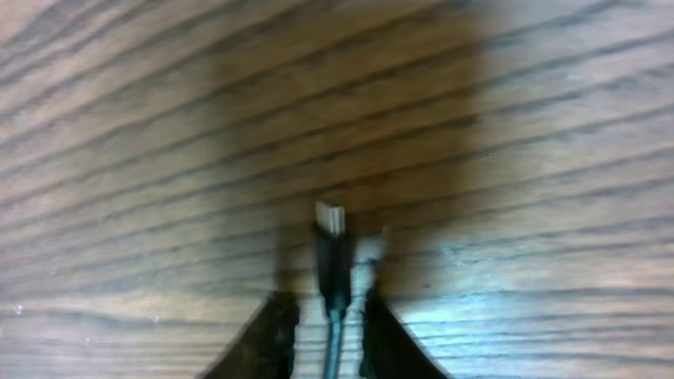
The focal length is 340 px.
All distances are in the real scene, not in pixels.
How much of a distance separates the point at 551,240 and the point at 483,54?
47mm

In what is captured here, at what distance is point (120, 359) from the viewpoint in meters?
0.123

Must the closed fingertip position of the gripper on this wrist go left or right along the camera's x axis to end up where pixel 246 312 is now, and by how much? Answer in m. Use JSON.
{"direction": "left", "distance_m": 0.027}

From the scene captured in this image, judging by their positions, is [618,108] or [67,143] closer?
[618,108]

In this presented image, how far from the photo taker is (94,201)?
97 millimetres

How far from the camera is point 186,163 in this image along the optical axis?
0.088m

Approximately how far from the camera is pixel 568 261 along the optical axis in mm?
82

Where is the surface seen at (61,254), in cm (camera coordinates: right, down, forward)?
(-8.6, 2.1, 10.7)

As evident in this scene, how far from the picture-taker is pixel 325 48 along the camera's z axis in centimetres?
7.2

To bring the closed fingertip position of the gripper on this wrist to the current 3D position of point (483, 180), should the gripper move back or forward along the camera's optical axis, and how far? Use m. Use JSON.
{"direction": "back", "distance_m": 0.017}

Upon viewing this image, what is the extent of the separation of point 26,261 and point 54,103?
0.059 metres

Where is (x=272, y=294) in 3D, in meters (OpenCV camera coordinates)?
(-0.018, 0.031, 0.100)

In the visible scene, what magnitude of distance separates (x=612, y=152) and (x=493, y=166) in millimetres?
24

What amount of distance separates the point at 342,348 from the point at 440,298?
0.035 m

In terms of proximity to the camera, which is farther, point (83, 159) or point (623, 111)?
point (83, 159)

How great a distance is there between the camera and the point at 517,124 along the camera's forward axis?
0.072 metres

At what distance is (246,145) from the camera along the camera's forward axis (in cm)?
8.3

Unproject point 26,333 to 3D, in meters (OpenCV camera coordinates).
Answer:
(-0.114, 0.054, 0.126)

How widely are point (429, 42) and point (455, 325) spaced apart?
0.243 feet

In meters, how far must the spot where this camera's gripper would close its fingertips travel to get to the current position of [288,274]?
0.017

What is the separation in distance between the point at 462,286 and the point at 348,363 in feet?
0.147

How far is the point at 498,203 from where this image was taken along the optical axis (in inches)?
3.13

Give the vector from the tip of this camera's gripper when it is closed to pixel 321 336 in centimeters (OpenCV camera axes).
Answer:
(-0.4, 1.0, 0.9)

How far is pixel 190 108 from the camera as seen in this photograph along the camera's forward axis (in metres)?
0.082

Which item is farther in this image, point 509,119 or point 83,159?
point 83,159
